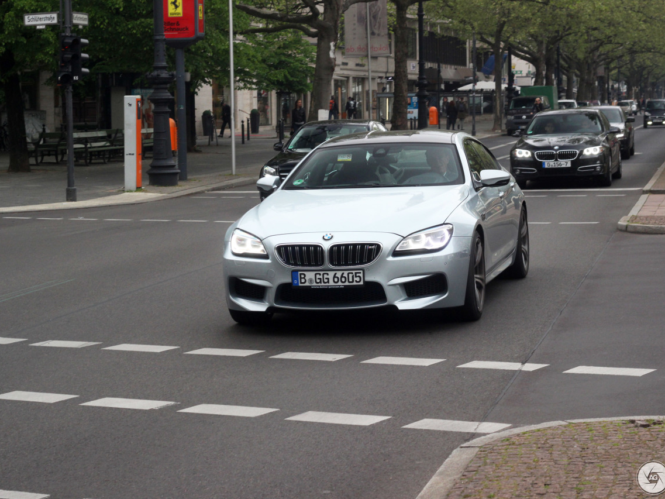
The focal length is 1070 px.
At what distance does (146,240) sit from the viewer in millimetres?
14783

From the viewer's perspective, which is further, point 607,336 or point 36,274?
point 36,274

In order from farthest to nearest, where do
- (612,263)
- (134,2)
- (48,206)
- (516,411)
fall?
(134,2), (48,206), (612,263), (516,411)

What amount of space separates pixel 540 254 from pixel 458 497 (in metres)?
8.50

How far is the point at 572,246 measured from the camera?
42.2 ft

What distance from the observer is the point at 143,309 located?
934 cm

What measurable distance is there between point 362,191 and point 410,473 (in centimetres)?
438

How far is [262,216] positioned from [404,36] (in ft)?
121

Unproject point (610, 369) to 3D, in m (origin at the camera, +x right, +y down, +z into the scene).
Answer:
(1.70, 0.73, 6.51)

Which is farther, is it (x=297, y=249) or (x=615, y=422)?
(x=297, y=249)

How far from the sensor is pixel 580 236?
546 inches

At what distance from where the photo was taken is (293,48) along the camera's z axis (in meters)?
54.1

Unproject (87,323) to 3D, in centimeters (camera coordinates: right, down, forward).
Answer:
(-201, 60, 879)

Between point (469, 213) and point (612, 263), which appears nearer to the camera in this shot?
point (469, 213)

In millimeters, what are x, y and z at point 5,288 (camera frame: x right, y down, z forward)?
(-3286, 388, 10793)

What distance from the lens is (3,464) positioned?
496 centimetres

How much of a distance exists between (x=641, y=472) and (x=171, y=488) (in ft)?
6.34

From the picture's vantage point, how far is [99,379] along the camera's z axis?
22.0ft

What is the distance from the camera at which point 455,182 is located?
8.87 meters

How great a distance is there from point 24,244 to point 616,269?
8.05 meters

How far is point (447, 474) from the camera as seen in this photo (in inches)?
171

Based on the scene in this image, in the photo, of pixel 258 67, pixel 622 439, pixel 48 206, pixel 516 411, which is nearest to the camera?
pixel 622 439

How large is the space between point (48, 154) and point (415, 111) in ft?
85.6
